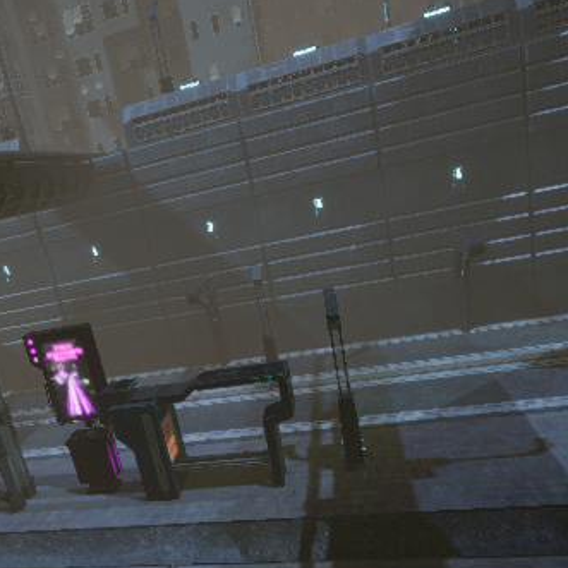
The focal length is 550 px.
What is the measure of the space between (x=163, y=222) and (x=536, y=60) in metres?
17.6

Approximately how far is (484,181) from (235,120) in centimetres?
1172

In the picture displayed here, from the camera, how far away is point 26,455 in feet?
71.6

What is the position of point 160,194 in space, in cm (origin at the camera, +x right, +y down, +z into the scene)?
(-651, -449, 2823)

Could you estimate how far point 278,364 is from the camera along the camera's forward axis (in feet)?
55.2

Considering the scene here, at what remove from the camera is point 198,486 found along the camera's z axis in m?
17.5

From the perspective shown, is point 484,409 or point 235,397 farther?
point 235,397

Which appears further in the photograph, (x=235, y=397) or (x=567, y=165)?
(x=567, y=165)

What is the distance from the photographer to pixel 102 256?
29313mm

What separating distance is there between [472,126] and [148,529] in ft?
71.4

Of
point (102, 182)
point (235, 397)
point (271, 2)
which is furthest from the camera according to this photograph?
point (271, 2)

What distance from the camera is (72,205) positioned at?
2863cm

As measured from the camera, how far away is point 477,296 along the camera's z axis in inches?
1126

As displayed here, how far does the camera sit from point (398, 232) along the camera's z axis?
27961 millimetres

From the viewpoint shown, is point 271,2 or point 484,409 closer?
point 484,409

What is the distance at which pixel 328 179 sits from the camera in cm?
2763

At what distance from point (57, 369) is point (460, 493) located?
41.7ft

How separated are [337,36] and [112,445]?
2151 inches

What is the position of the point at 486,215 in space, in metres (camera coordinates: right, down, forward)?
(8.82, -2.88, 27.59)

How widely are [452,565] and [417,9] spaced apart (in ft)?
202

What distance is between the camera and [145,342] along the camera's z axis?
99.1ft

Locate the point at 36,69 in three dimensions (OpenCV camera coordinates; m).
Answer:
(-18.94, -16.18, 41.14)

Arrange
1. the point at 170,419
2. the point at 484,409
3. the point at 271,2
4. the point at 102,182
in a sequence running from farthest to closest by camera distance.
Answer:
the point at 271,2 → the point at 102,182 → the point at 484,409 → the point at 170,419
